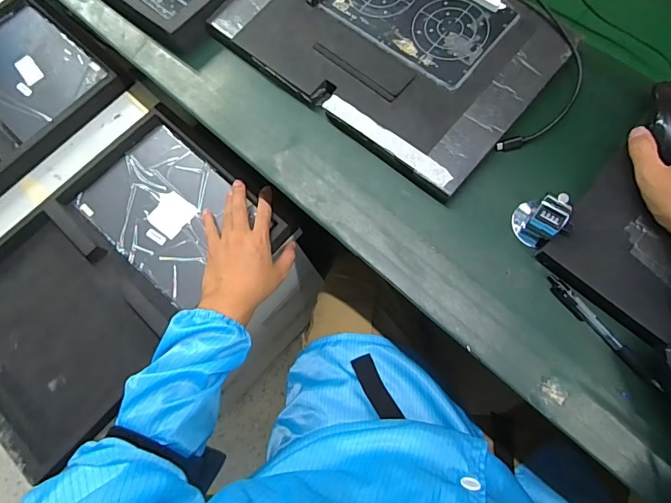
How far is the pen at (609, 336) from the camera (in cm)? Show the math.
Edges: (548, 277), (661, 390)
Physical span parallel to the image plane ≈ 16.0 cm
Span in the image = sqrt((661 - 548)^2 + (390 - 277)^2) = 160 px
Focal length ≈ 420 px
Depth = focal length * physical span / span in the image = 420 * 16.0 / 160 = 42.0 cm
